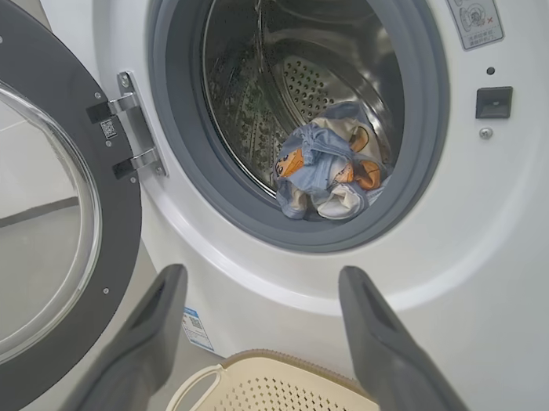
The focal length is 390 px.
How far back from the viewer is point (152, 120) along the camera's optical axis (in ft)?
1.623

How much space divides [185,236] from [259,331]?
18.0 centimetres

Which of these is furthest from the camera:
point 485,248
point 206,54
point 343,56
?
point 343,56

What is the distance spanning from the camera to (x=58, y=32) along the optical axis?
48.6cm

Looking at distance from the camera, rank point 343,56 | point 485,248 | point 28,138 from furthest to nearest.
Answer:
point 343,56
point 28,138
point 485,248

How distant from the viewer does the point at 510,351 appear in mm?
348

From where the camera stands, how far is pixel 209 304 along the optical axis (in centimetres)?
60.5

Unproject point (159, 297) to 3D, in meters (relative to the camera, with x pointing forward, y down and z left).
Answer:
(0.090, 0.022, 0.028)

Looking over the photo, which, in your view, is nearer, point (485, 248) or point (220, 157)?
point (485, 248)

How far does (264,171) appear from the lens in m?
0.570

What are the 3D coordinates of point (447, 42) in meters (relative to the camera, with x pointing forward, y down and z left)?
(0.285, -0.113, -0.119)

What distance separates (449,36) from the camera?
11.10 inches

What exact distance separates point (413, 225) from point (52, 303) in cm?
43.5

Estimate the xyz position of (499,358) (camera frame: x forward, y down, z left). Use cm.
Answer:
(35.6, 14.3, -21.1)

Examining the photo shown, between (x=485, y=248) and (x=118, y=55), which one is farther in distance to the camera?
(x=118, y=55)

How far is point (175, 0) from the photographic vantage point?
1.277 ft

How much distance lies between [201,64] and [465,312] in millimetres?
415

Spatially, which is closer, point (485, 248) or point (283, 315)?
point (485, 248)

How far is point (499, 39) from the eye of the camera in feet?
0.876

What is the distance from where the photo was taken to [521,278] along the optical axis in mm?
312

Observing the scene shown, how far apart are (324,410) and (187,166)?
0.380m

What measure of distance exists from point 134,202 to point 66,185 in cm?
8.7

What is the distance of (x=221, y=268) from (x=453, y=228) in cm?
31.3
